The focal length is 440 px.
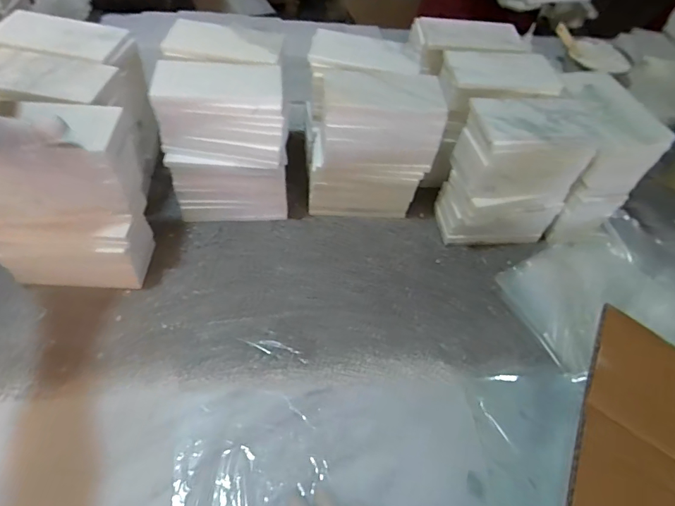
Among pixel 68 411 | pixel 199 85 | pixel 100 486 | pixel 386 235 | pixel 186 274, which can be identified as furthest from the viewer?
pixel 386 235

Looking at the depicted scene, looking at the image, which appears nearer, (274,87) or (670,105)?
(274,87)

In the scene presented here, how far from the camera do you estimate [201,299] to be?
1.873ft

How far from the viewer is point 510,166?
559mm

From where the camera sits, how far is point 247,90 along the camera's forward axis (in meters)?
0.533

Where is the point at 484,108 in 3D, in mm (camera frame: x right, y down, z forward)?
(183, -181, 551)

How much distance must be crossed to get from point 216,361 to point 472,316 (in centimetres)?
34.1

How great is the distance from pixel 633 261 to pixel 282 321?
1.681ft

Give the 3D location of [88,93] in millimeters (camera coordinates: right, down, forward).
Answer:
(-284, -182, 502)

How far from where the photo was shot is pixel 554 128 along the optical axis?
0.543 m

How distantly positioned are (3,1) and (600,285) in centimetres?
95.0

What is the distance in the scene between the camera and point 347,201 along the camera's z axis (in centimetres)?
66.4

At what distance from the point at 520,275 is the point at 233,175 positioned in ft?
1.421

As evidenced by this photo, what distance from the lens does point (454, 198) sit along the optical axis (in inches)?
25.22

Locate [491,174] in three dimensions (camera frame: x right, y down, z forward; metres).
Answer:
(0.198, -0.101, 0.567)

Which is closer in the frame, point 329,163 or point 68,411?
point 68,411

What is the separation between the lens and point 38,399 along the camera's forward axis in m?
0.466

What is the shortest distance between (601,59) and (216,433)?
1.128m

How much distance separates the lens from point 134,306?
1.811ft

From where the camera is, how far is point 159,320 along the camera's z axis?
1.784 ft

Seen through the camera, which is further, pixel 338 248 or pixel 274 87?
pixel 338 248

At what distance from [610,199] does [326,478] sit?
21.87 inches

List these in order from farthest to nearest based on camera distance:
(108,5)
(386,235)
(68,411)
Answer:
(108,5)
(386,235)
(68,411)
